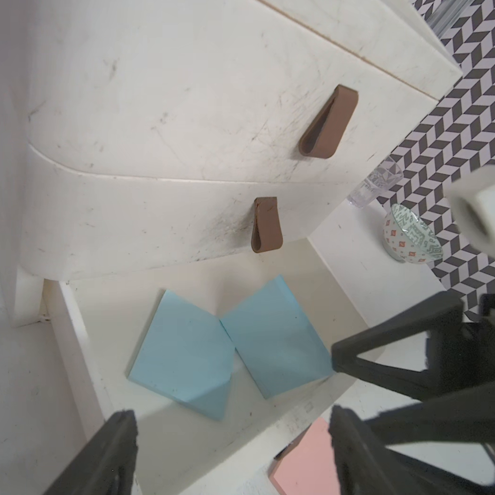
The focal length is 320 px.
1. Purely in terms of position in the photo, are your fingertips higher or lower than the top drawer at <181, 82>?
lower
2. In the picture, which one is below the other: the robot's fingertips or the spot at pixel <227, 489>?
the spot at pixel <227, 489>
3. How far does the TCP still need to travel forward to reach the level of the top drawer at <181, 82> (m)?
0.064
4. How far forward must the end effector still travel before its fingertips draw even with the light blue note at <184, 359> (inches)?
5.2
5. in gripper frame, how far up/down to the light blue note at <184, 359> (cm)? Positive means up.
-11.9
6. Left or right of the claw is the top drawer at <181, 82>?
left
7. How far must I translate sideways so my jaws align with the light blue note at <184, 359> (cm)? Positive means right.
-3.0
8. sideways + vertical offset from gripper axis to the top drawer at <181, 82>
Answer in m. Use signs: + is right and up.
(-0.014, 0.083)
